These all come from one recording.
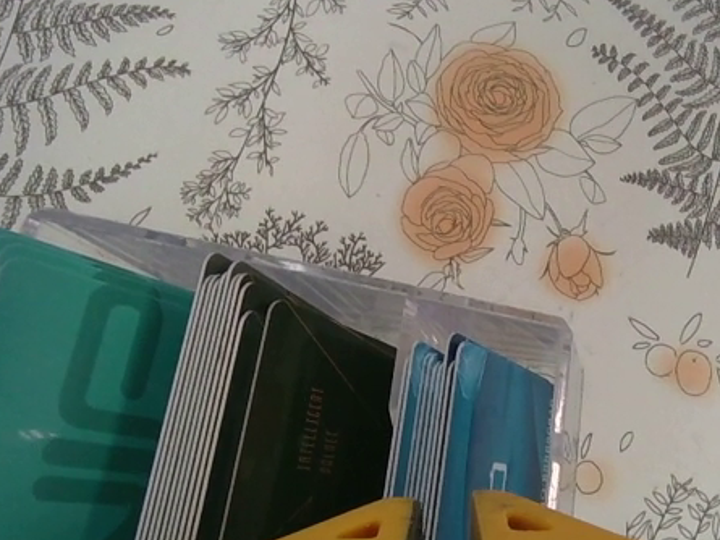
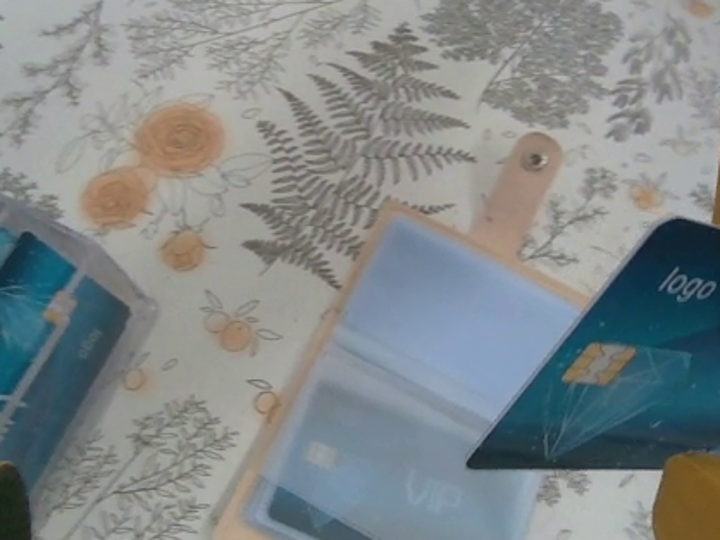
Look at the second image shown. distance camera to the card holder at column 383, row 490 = 249 millimeters
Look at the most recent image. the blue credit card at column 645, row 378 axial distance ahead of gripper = 23 millimeters
